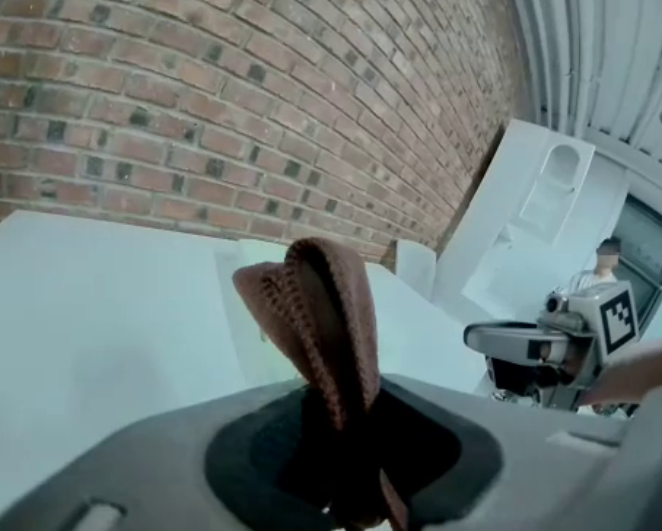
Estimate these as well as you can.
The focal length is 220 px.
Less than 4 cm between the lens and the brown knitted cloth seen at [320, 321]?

no

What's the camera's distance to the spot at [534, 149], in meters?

Maybe 0.885 m.

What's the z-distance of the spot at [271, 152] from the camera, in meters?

About 0.521 m.

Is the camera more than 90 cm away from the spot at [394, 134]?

no

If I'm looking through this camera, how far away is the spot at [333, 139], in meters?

I'd estimate 0.590 m.

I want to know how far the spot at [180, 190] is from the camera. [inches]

Approximately 17.5 in.

